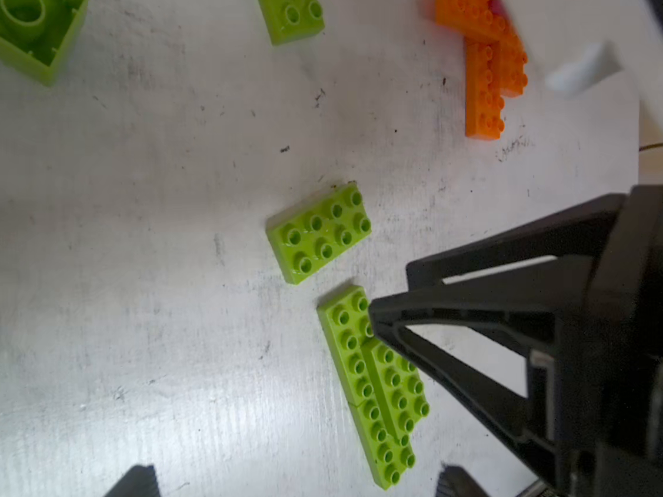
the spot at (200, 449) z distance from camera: 19 centimeters.
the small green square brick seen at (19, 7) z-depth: 13 centimeters.
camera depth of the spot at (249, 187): 20 centimeters.
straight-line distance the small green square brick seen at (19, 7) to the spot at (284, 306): 16 centimeters.
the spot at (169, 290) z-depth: 18 centimeters.
